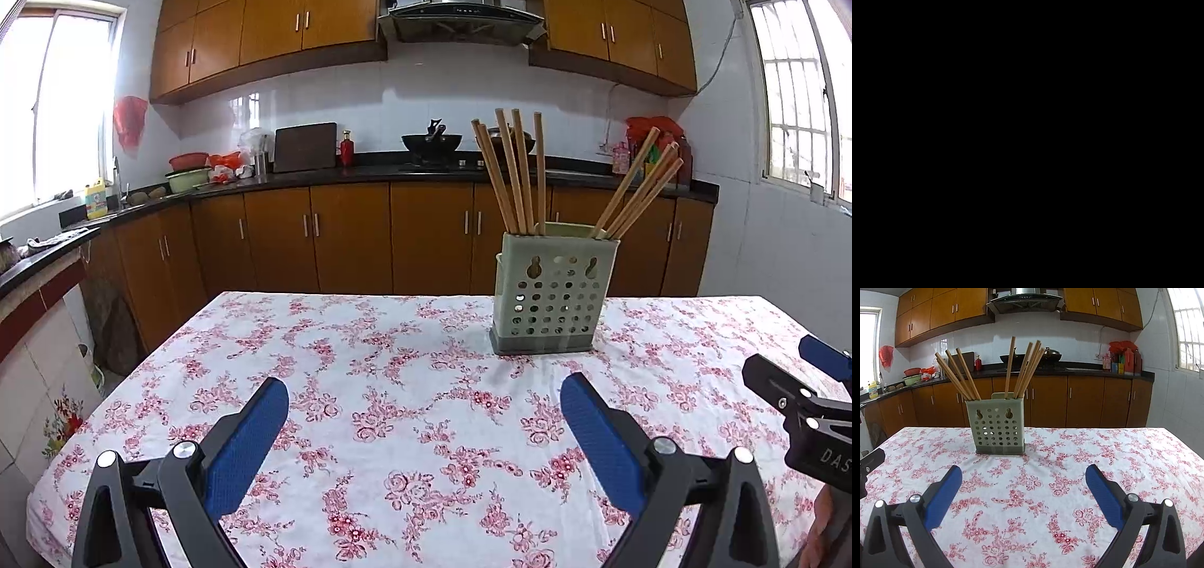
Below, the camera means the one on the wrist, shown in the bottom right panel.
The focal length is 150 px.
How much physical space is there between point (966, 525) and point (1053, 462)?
0.747 ft

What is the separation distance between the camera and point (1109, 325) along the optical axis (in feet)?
4.910

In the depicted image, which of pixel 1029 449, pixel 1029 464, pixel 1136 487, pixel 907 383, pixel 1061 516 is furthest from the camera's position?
pixel 907 383

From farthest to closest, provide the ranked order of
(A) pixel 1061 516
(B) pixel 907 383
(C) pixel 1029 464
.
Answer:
(B) pixel 907 383, (C) pixel 1029 464, (A) pixel 1061 516

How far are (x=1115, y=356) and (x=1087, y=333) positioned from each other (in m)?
0.495

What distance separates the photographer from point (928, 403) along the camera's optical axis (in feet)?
4.849

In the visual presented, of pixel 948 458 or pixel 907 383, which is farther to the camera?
pixel 907 383

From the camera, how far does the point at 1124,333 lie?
1586 mm

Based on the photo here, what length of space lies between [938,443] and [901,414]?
1494 mm

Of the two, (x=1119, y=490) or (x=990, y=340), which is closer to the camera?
(x=1119, y=490)

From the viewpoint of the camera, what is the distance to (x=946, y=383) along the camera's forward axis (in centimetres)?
139.4

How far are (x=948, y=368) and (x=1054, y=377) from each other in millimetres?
1264

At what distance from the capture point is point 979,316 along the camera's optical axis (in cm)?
129.5

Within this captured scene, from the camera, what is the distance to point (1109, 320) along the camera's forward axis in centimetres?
133.4

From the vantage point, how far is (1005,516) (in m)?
0.205

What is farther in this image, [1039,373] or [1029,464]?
[1039,373]

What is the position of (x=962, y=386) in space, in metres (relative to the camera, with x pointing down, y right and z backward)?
(-0.087, -0.146, -0.281)

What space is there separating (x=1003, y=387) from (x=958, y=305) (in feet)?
4.052

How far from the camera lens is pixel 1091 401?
1.480 metres

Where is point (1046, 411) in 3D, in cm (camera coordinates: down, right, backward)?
(-17.3, 14.8, -153.2)

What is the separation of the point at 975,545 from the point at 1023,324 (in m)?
2.119

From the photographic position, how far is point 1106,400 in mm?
1468

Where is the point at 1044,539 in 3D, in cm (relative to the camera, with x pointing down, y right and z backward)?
(15.6, 2.0, -16.8)
